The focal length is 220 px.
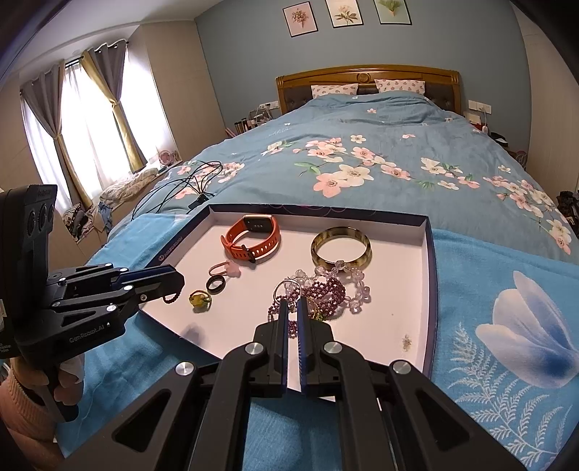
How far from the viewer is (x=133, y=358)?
169 mm

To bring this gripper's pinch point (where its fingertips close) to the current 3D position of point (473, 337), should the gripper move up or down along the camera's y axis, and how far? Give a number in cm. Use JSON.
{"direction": "down", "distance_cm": 3.2}

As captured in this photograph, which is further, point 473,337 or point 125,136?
point 125,136

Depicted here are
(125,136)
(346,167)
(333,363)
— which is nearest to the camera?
(333,363)

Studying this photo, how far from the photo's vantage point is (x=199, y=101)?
206.7 centimetres

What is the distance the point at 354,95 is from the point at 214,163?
1341 mm

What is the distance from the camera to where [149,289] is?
139 mm

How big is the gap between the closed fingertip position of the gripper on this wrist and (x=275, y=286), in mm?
83

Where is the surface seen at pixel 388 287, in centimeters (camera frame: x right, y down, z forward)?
(8.6, 3.2, 18.1)

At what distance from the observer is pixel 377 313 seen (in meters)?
0.166

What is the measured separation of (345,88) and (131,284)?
207.0cm

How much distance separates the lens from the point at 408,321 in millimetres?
152

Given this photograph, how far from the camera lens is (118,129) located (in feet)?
5.226

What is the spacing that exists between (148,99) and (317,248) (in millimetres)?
2741

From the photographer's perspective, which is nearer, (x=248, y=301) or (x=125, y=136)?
(x=248, y=301)

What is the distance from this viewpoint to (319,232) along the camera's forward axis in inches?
10.03

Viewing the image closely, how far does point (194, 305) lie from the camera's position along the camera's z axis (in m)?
0.204

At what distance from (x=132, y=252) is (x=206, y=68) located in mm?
2907

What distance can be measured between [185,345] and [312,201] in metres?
0.352

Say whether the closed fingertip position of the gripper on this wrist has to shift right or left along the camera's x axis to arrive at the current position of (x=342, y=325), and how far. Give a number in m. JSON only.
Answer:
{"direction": "right", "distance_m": 0.040}

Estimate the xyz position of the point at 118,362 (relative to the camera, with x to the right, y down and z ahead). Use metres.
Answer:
(-0.190, 0.122, 0.166)

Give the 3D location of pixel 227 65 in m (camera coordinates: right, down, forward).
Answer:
(-0.758, -2.213, 1.891)

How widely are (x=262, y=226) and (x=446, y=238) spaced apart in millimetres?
216

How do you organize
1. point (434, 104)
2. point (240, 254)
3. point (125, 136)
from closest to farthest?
point (240, 254), point (434, 104), point (125, 136)

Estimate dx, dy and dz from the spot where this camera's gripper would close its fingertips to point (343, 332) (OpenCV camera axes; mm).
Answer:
(40, 27, 32)

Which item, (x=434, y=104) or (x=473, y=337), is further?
(x=434, y=104)

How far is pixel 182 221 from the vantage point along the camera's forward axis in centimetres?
34.6
